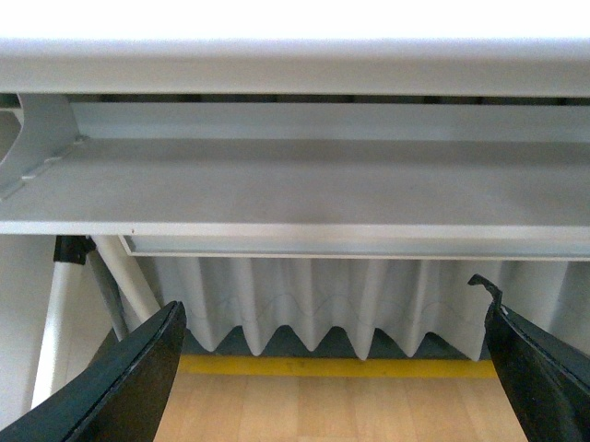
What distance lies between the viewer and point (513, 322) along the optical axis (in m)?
0.09

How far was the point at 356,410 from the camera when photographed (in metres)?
0.76

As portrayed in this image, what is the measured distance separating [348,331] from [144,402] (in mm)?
824

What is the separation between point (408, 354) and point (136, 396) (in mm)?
854

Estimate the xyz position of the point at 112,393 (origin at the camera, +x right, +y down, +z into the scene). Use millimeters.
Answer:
(-34, 31, 67)

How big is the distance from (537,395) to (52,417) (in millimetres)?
95

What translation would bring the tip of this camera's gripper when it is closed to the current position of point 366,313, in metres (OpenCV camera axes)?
(0.146, 0.167, 0.692)

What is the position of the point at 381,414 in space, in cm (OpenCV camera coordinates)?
(17.7, 38.6, 74.8)

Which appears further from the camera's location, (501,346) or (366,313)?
(366,313)

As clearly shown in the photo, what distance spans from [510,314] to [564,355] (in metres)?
0.02

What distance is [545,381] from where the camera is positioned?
0.251 ft

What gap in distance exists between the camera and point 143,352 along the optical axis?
0.254 ft

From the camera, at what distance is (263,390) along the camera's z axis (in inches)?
31.23

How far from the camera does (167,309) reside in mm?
92

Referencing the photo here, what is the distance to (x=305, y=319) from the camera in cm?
82.5

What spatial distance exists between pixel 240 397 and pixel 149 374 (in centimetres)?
78.3

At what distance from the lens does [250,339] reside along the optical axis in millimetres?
845

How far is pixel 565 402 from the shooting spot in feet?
0.24

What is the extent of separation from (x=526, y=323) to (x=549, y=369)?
0.01 meters

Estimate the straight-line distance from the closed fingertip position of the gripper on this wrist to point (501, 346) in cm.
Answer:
4.5

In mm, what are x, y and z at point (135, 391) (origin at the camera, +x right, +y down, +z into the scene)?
(-33, 34, 75)
